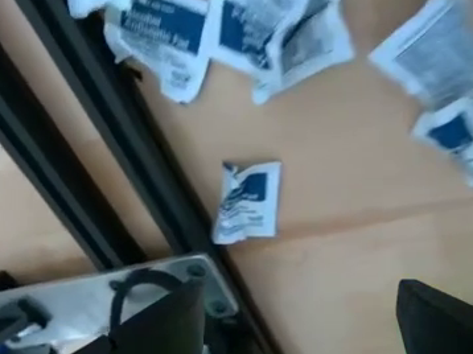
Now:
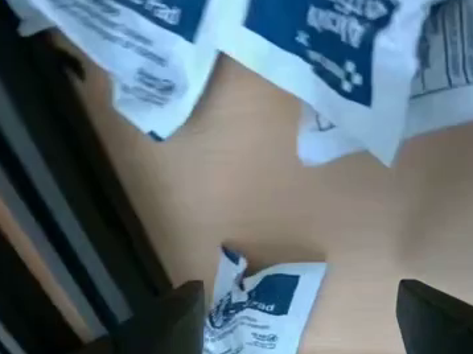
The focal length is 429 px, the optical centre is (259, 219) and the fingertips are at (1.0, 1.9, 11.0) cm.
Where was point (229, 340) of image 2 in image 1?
[235, 219]
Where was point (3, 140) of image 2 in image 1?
[115, 121]
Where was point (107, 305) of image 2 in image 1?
[175, 217]
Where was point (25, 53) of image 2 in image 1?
[117, 73]
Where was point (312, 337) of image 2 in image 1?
[282, 214]
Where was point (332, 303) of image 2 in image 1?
[289, 188]
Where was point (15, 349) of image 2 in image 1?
[109, 252]
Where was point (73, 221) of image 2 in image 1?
[153, 164]
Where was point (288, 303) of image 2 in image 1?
[264, 192]
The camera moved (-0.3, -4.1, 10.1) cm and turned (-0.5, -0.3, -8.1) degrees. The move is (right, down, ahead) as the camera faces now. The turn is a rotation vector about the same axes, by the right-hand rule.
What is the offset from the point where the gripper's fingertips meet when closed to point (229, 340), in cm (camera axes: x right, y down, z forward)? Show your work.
Match in image 1: (235, 219)
Lens distortion: small
With the camera's turn undone = (235, 219) rotated by (0.5, 0.3, 8.1) degrees = (238, 212)
Shift in y = 212 - 340 = -128 px
Pixels from centre = 212 - 219 = -7 px
Depth = (focal length · move down - pixels from centre · move ahead) / shift = (429 · (-4.1) - (-7) · 10.1) / (-128) = (-1758.9 - (-70.7)) / (-128) = -1688.2 / (-128) = 13.2 cm
Right of the camera = (x - centre x) · depth / focal length = (229 - 259) · 13.2 / 429 = -0.9 cm
Down from the camera = (y - centre y) · depth / focal length = (340 - 219) · 13.2 / 429 = 3.7 cm
From the fingertips = (right, down, depth) - fingertips = (-0.9, 3.7, 13.2) - (1.0, 1.9, 11.0) = (-1.9, 1.8, 2.2) cm
Would the fingertips close on that exact spot? no
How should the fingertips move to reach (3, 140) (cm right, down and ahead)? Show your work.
Match in image 1: (115, 121)
Lens distortion: small
With the camera's turn undone = (115, 121) rotated by (0.5, 0.3, 8.1) degrees = (133, 98)
Shift in x = 133 - 3 = 130 px
Pixels from centre = 133 - 259 = -126 px
Depth = (focal length · move right - pixels from centre · move ahead) / shift = (429 · (-0.3) - (-126) · 10.1) / 130 = (-128.7 - (-1272.6)) / 130 = 1143.9 / 130 = 8.8 cm
Right of the camera = (x - centre x) · depth / focal length = (3 - 259) · 8.8 / 429 = -5.3 cm
Down from the camera = (y - centre y) · depth / focal length = (140 - 219) · 8.8 / 429 = -1.6 cm
From the fingertips = (right, down, depth) - fingertips = (-5.3, -1.6, 8.8) - (1.0, 1.9, 11.0) = (-6.3, -3.5, -2.2) cm
Would the fingertips close on that exact spot? no
